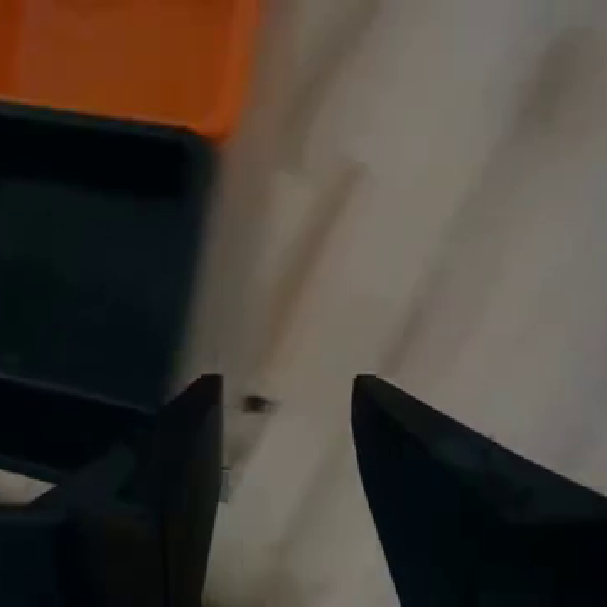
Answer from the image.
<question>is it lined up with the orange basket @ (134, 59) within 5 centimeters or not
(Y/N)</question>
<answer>N</answer>
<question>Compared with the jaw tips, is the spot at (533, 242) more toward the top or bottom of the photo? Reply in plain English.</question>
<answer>The spot at (533, 242) is nearer the top of the photo than the jaw tips.</answer>
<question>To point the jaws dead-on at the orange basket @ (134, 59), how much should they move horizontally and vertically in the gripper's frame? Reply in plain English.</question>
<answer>The alignment correction needed for the orange basket @ (134, 59) in the gripper's frame is 9.0 centimeters left and 9.0 centimeters up.</answer>
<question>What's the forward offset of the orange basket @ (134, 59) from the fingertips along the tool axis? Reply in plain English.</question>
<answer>The approach-axis offset between the TCP and the orange basket @ (134, 59) is 32.6 centimeters.</answer>
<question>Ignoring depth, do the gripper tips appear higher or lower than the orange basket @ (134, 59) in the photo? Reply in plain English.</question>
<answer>In the photo, the gripper tips appear lower than the orange basket @ (134, 59).</answer>
